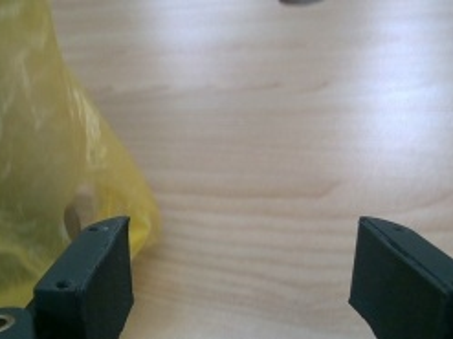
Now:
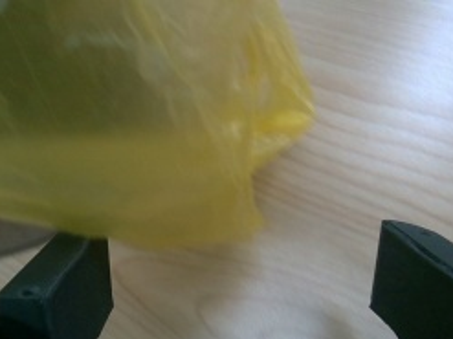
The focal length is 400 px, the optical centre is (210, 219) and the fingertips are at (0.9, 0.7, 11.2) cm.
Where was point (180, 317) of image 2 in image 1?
out of view
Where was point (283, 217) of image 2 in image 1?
[164, 311]
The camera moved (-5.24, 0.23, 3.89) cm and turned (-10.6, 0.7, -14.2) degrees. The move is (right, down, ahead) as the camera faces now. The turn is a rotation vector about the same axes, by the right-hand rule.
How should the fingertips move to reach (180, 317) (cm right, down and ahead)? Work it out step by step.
Match in image 1: out of view, so can't triangulate
Depth ≈ 12.1 cm
Right of the camera = (x − centre x) × depth ÷ focal length = (180 − 210) × 12.1 ÷ 400 = -0.9 cm
Down from the camera = (y − centre y) × depth ÷ focal length = (317 − 219) × 12.1 ÷ 400 = 3.0 cm
Offset = (right, down, depth) − fingertips = (-0.9, 3.0, 12.1) − (0.9, 0.7, 11.2) = (-1.8, 2.3, 0.9) cm
Would closing now pinch that exact spot? no
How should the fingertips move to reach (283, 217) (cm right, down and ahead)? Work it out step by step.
Match in image 1: (164, 311)
Lens distortion: small
Corrected for the turn = (164, 311) rotated by (10.6, -0.7, 14.2) degrees = (148, 222)
Disparity in x = 148 − 283 = -135 px
Pixels from centre = 148 − 210 = -62 px
Depth = (focal length × move right − pixels from centre × move ahead) ÷ disparity = (400 × (-5.24) − (-62) × 3.89) ÷ (-135) = (-2096 − (-241.18)) ÷ (-135) = -1854.82 ÷ (-135) = 13.7 cm
Right of the camera = (x − centre x) × depth ÷ focal length = (283 − 210) × 13.7 ÷ 400 = 2.5 cm
Down from the camera = (y − centre y) × depth ÷ focal length = (217 − 219) × 13.7 ÷ 400 = -0.1 cm
Offset = (right, down, depth) − fingertips = (2.5, -0.1, 13.7) − (0.9, 0.7, 11.2) = (1.6, -0.8, 2.5) cm
Would closing now pinch that exact spot? no
